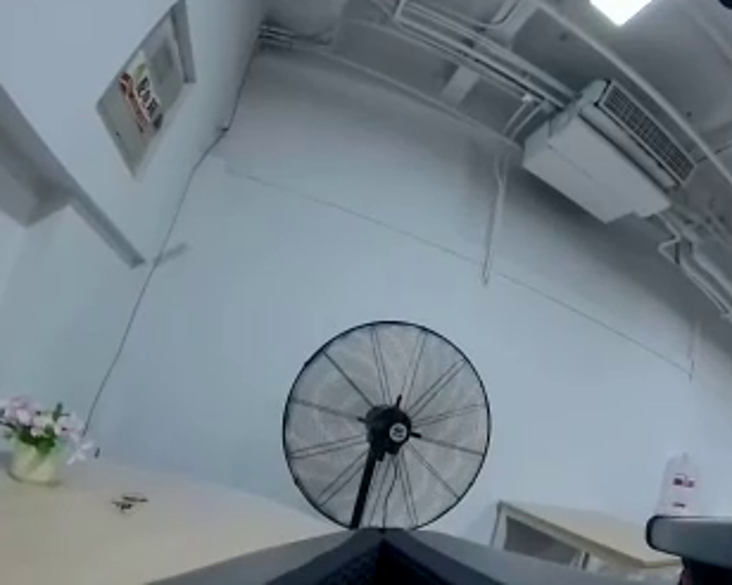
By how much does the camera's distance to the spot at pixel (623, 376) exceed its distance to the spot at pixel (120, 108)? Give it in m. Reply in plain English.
That's about 1.33 m.
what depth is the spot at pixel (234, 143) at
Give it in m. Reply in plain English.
2.06 m.
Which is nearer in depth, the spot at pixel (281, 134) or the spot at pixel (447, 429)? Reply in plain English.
That's the spot at pixel (447, 429).
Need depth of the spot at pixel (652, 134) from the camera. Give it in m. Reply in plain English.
Close to 1.83 m.
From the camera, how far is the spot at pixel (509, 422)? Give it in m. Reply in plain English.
Maybe 2.08 m.
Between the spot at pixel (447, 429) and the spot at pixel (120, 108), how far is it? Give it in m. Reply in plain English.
Straight line: 1.70 m.
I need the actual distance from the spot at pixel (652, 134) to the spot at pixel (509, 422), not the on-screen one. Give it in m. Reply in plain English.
Around 2.06 m.
